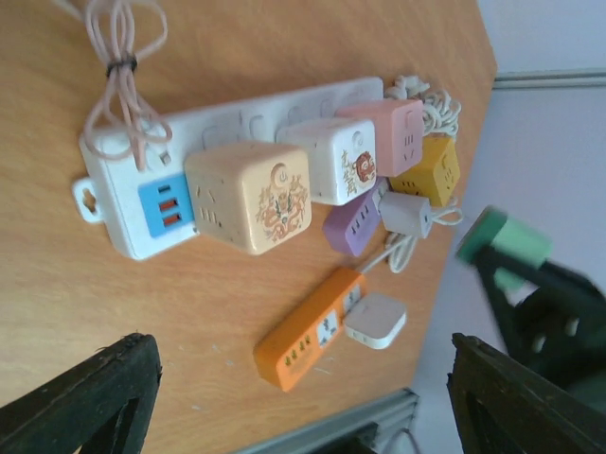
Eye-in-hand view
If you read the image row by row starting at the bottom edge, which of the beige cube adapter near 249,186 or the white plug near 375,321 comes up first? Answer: the white plug
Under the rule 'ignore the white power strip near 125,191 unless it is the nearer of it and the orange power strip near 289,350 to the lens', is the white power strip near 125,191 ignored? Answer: no
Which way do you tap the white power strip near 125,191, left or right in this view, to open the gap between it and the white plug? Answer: left
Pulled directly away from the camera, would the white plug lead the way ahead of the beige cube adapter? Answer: yes
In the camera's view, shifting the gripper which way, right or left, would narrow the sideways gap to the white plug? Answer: right
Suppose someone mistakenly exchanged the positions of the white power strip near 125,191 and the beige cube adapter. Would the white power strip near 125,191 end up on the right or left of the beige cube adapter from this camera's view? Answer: right
